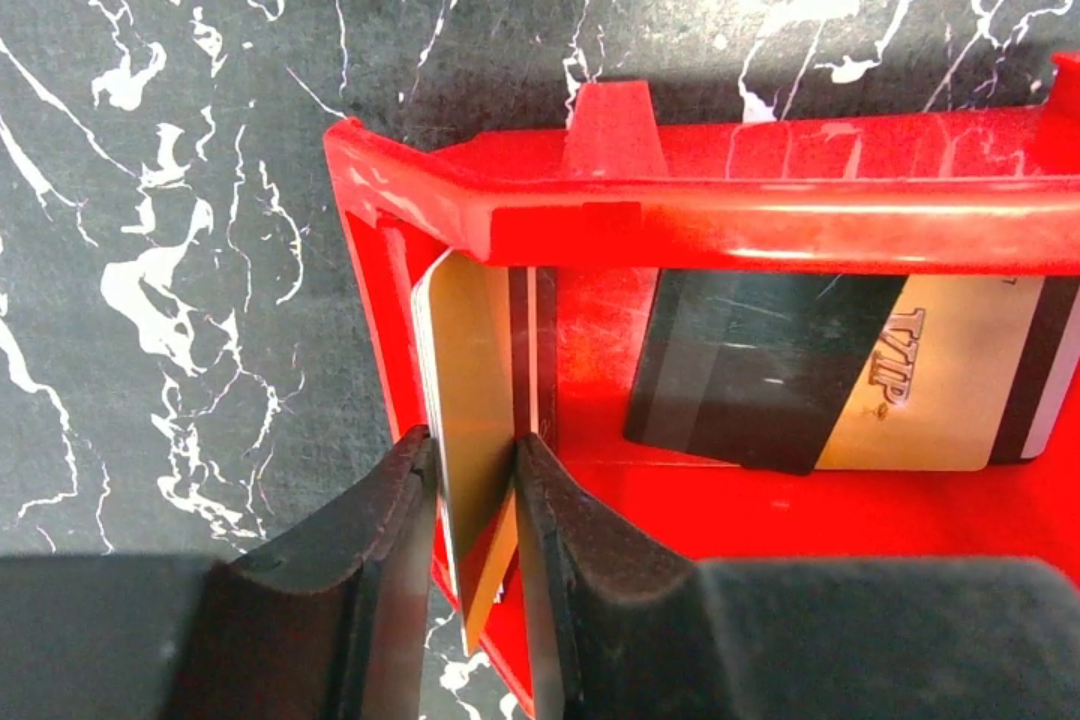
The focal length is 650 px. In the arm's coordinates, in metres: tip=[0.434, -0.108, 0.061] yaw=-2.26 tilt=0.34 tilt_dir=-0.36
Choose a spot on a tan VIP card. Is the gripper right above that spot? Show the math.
Tan VIP card: at (921, 416)
Where the gripper would land: (473, 443)
Gap right in the image ≈ 0.115 m
Gap up in the image ≈ -0.005 m, ignoring height (the point only appears above the landing spot because of the viewpoint)
Image right, in the arm's axes = (cos(yaw), sin(yaw)) = (cos(-2.26), sin(-2.26)) = (-0.636, -0.772)
Image up, in the arm's axes = (-sin(yaw), cos(yaw)) = (0.772, -0.636)
Move = gap right × image right + gap up × image up = 0.115 × (-0.636, -0.772) + (-0.005) × (0.772, -0.636) = (-0.077, -0.086) m
New position = tip + move = (0.434, -0.108) + (-0.077, -0.086) = (0.357, -0.194) m
Distance to move = √((-0.077)² + (-0.086)²) = 0.115 m
Lined up (within 0.02 m)? 0.115 ≥ 0.02, so no
